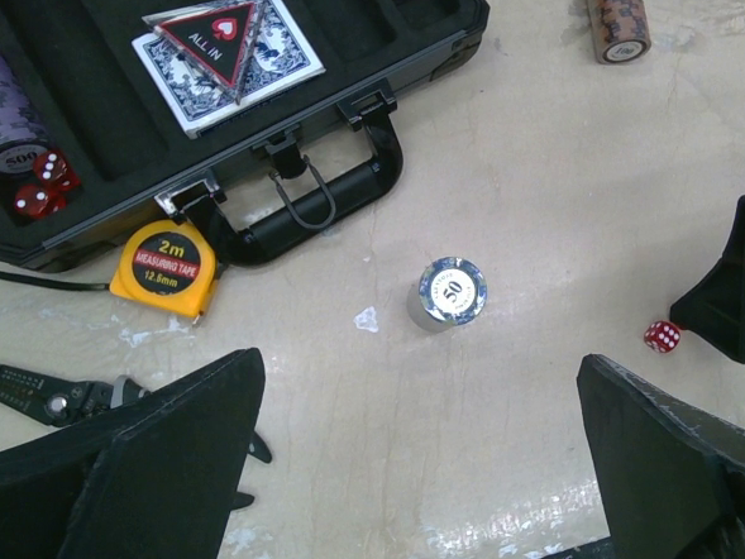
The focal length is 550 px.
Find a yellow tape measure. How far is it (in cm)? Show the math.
Pixel: (166, 272)
Edges: (124, 252), (217, 278)
Size in pixels = sqrt((217 - 124)**2 + (278 - 252)**2) = 97 px
Actual size ~ 5.7 cm
Distance = focal length * actual size / size in pixels = 550 * 5.7 / 97 = 32.3 cm
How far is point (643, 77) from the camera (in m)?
0.438
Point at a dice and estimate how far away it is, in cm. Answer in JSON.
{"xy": [39, 202], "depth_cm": 30.5}
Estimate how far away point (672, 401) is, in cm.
10.6
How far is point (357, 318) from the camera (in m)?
0.370
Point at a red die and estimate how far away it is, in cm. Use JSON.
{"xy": [55, 173], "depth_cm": 30.8}
